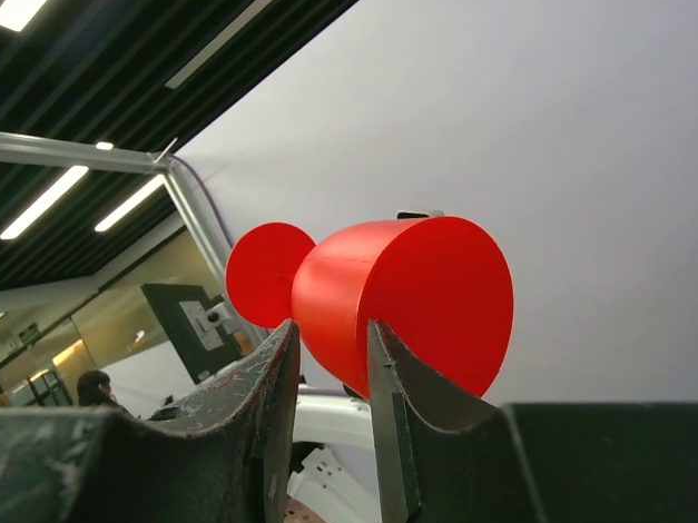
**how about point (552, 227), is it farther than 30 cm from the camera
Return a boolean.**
true

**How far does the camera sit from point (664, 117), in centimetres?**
The camera is 63.5 cm from point (664, 117).

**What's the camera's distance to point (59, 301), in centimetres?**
Maybe 442.7 cm.

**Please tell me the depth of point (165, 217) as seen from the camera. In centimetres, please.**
The depth is 423.9 cm.

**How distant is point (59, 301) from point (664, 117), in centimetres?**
About 515.7 cm.

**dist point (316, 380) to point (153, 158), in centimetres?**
roughly 56.3 cm

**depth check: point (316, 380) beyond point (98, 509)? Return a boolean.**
true

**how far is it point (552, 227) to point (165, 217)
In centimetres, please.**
The distance is about 413.9 cm.

